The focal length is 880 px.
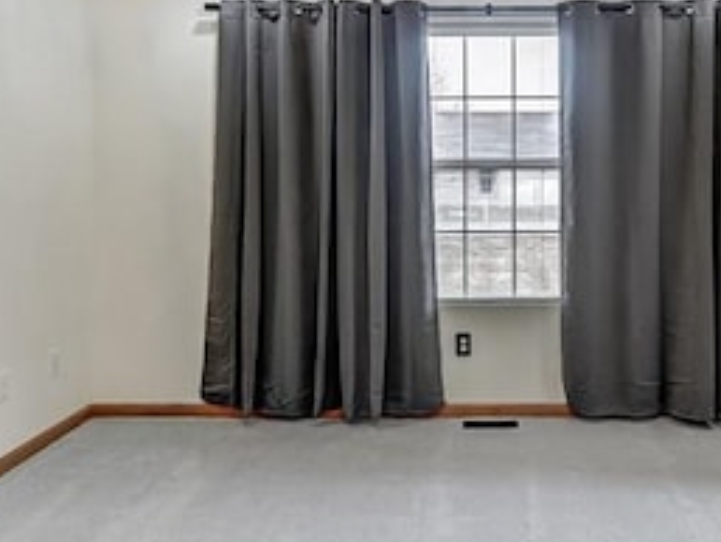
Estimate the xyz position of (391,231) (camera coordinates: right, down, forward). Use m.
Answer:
(0.16, -0.20, 4.27)

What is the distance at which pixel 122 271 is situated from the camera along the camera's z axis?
465cm

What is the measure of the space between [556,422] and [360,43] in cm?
207

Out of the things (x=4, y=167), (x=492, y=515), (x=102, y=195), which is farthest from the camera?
(x=102, y=195)

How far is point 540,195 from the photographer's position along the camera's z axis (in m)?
4.39

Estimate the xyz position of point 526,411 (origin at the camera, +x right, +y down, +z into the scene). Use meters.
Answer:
(0.84, 0.69, 4.39)

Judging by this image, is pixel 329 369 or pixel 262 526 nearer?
pixel 262 526

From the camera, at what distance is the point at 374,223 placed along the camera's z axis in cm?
420

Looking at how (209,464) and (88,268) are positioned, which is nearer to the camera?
(209,464)

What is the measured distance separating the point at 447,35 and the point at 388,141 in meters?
0.63

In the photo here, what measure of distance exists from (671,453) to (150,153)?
9.42 feet

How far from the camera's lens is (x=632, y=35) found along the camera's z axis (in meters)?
4.01

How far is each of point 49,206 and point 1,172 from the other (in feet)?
1.35

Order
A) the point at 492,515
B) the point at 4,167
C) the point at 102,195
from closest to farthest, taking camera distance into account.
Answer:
the point at 492,515, the point at 4,167, the point at 102,195

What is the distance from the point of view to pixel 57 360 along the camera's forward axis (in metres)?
4.39

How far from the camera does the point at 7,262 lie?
3914mm

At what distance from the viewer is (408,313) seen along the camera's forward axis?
14.1 ft

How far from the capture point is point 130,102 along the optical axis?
4.53 m

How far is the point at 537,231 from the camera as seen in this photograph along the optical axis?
4414 millimetres

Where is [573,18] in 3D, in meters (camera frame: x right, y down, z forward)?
(1.04, -1.23, 4.06)

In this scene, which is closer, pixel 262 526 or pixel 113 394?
pixel 262 526

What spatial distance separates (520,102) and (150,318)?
2152 mm

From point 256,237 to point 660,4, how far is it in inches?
88.2
